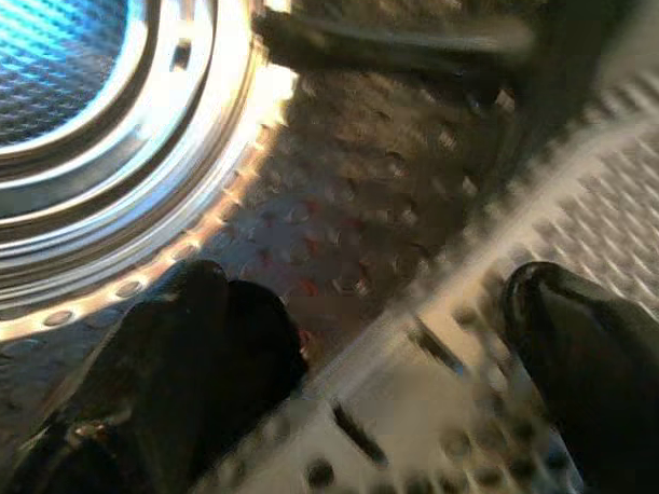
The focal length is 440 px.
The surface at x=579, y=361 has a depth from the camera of 0.08 metres.
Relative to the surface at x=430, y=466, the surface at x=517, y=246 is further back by 0.03 metres.
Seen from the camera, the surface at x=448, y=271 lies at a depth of 0.11 metres.
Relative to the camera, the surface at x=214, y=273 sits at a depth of 0.09 metres.
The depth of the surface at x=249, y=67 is 0.48 metres.
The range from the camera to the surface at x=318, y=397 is 0.09 metres.
